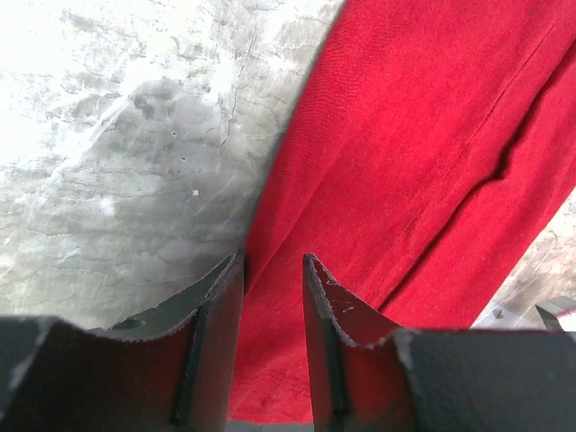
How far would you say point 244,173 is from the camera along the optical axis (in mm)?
157

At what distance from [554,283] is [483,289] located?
0.537 feet

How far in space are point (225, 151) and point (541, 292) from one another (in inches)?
14.94

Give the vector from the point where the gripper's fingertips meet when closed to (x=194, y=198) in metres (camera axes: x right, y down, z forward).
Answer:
(-0.034, -0.026, 0.002)

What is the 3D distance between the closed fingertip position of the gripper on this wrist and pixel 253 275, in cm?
2.8

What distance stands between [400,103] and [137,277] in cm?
15.2

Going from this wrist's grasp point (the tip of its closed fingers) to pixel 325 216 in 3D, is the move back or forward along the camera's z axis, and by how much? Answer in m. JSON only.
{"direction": "forward", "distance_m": 0.035}

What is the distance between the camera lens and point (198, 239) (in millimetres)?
160

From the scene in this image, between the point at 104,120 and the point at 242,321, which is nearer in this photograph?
the point at 104,120

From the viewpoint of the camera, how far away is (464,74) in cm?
19.2

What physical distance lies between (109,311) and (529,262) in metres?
0.349

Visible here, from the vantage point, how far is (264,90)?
0.481 ft

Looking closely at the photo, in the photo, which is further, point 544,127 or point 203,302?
point 544,127

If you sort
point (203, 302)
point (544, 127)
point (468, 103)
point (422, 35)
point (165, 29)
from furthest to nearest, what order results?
point (544, 127) → point (468, 103) → point (422, 35) → point (165, 29) → point (203, 302)

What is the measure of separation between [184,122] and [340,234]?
0.100 meters

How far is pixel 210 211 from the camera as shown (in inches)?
6.18

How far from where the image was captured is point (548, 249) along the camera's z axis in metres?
0.333

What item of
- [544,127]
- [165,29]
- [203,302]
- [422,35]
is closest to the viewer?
[203,302]

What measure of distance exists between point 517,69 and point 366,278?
15.2cm

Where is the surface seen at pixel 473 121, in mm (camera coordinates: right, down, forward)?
(110, -57, 206)

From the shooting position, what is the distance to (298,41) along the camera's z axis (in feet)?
0.476

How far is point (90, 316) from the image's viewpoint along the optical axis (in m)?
0.151

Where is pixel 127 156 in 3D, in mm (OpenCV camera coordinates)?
(-60, -23, 132)

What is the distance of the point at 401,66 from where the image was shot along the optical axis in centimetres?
17.1

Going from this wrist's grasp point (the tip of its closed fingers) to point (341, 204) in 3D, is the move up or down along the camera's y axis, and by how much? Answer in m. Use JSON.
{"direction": "up", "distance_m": 0.025}

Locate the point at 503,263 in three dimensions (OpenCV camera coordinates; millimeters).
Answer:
(167, 35, 269)
